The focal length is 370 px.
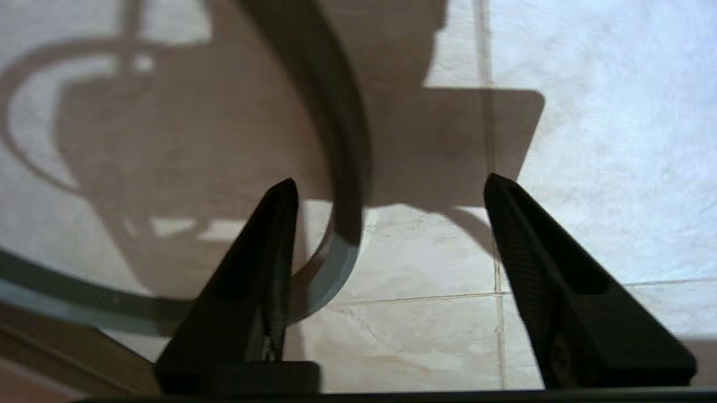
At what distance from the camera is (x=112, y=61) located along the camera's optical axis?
126mm

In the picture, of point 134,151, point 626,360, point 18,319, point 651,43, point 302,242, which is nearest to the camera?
point 626,360

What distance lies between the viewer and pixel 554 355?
89mm

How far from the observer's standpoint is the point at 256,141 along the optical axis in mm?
146

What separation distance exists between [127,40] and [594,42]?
0.149 m

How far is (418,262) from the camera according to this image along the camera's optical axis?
0.632 feet

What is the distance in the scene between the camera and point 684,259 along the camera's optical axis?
171 millimetres

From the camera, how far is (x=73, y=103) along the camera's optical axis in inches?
5.50

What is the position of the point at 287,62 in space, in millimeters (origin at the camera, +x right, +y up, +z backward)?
(-23, 47, -120)

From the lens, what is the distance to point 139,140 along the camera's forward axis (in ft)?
0.492

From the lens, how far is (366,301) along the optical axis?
0.225 m

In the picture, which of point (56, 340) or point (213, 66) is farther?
point (56, 340)

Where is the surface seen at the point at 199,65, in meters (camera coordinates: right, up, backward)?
(-0.054, 0.049, -0.125)

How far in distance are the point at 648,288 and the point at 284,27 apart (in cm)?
21.7

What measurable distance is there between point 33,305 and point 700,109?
1.120ft

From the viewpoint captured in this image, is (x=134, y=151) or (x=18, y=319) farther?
(x=18, y=319)

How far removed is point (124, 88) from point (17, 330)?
0.711ft

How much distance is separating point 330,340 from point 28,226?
0.195 meters

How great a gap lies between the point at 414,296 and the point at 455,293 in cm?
2.4

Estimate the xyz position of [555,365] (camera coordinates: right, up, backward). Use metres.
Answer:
(0.049, -0.040, -0.089)

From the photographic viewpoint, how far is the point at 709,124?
4.86 inches

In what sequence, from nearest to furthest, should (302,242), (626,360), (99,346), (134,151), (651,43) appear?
(626,360)
(651,43)
(134,151)
(302,242)
(99,346)
